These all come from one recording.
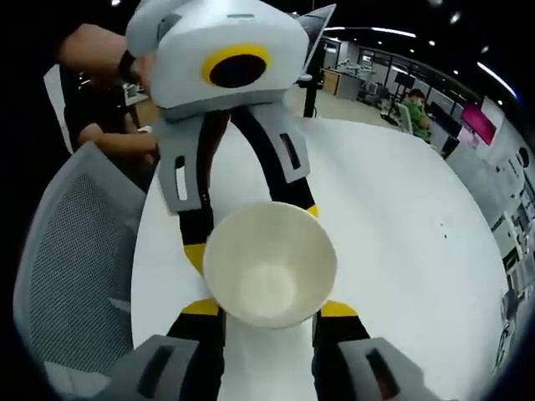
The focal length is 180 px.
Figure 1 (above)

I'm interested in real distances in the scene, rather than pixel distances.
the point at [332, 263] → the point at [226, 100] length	108 mm.
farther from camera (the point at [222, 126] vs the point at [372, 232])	The point at [372, 232].
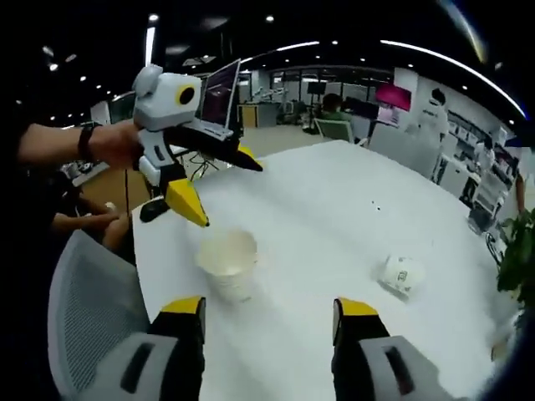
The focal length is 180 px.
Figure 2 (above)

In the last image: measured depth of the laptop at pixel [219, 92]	492 mm.
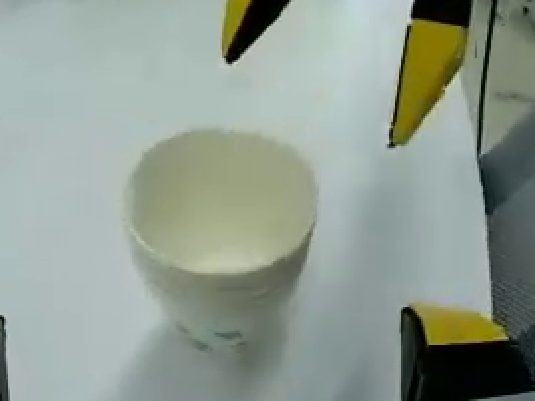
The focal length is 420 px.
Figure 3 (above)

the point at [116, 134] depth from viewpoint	354 mm.
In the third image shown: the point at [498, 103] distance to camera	1794 mm.
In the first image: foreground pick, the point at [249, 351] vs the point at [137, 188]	The point at [249, 351].
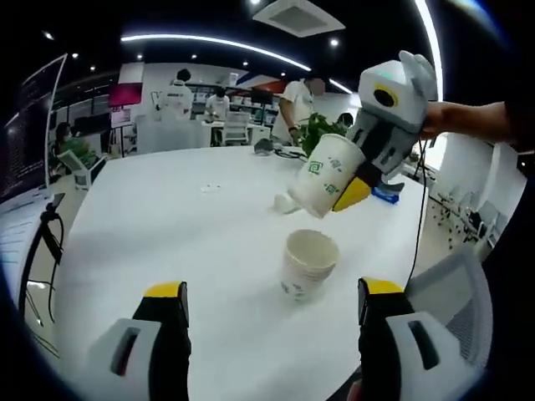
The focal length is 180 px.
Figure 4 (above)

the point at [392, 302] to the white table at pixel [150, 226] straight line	447 mm.
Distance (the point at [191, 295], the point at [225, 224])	203 mm.
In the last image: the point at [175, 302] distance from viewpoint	67 mm.
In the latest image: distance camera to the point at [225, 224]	409 mm.
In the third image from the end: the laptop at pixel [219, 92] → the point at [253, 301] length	633 mm.
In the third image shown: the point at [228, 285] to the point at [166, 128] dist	248 mm.
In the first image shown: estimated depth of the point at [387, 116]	2864 mm.
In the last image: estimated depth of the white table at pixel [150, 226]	343 mm.
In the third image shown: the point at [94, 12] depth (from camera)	532 mm.
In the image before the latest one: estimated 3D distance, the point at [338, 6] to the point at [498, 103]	1591 mm.
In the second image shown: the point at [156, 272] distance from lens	293 mm.
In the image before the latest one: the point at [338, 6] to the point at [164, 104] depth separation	192 mm.
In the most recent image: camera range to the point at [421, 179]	2219 mm.
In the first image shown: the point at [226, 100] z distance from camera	82 mm.
